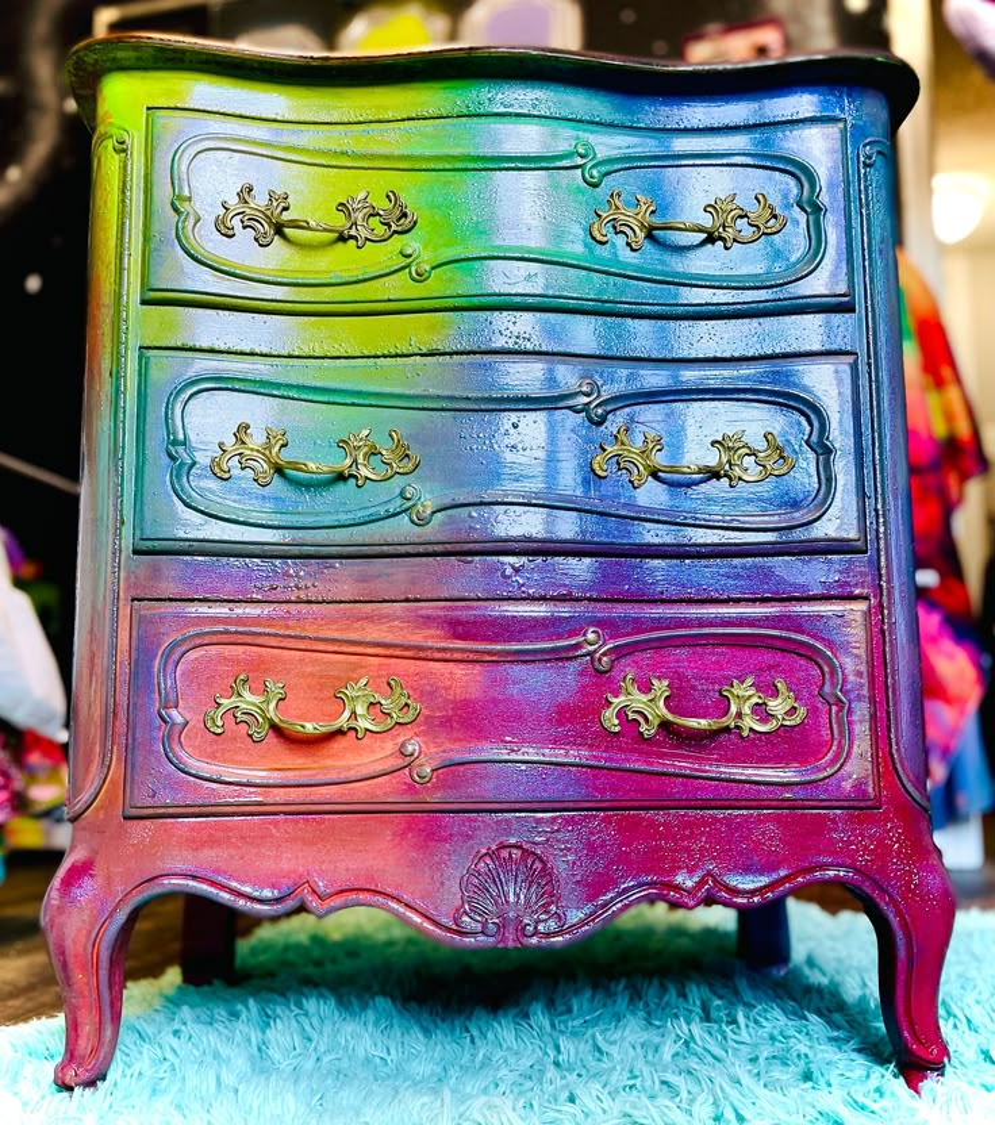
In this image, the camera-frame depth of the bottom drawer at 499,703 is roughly 115.5 cm.
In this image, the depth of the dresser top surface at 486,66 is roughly 119.9 cm.
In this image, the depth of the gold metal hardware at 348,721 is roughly 115.0 cm.
